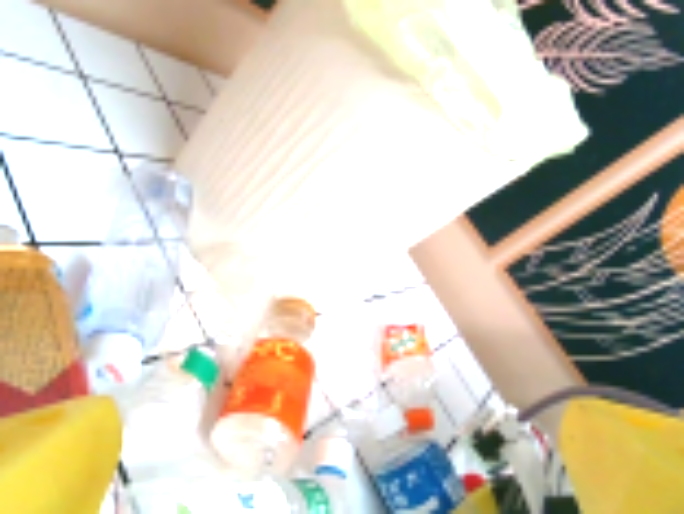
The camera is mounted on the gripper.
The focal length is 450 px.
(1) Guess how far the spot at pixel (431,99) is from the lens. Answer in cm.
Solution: 28.2 centimeters
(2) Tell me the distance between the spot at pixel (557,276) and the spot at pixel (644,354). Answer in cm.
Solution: 16.7 centimeters
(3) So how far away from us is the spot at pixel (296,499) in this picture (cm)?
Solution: 26.7 centimeters
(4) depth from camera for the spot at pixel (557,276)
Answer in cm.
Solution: 73.7 centimeters
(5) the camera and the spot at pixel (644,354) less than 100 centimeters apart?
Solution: yes
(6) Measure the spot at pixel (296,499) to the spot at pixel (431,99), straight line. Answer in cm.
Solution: 25.9 centimeters
